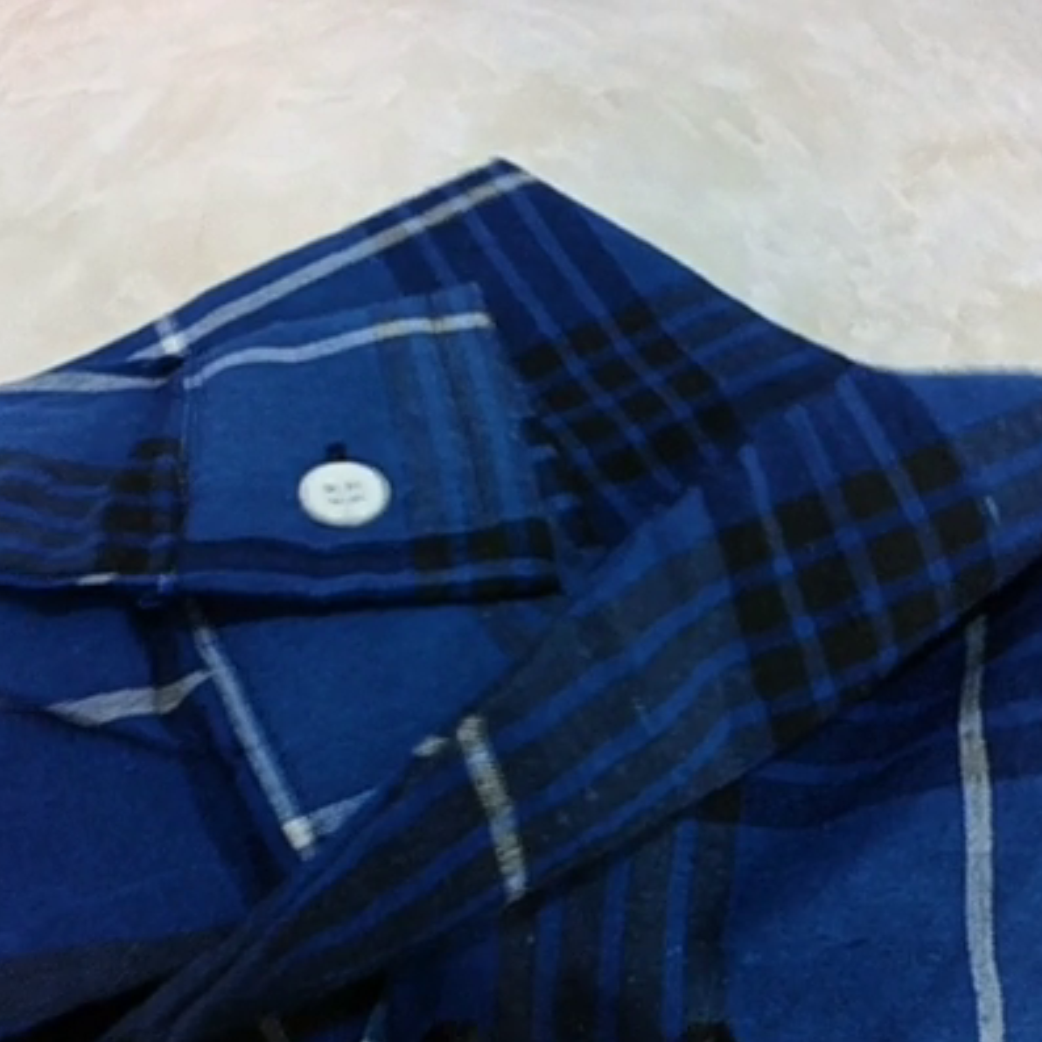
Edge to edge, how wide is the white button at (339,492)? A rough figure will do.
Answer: Best guess: 13 mm.
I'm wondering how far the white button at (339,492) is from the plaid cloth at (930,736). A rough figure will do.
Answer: ~90 mm
